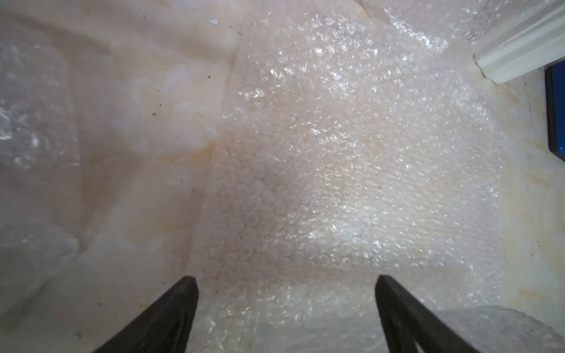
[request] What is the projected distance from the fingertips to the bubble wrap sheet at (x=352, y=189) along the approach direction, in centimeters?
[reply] 8.3 cm
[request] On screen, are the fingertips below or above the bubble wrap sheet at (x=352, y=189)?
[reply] below
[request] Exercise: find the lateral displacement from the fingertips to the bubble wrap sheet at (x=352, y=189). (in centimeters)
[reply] 5.8 cm to the right
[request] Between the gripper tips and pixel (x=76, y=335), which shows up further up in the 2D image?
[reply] the gripper tips
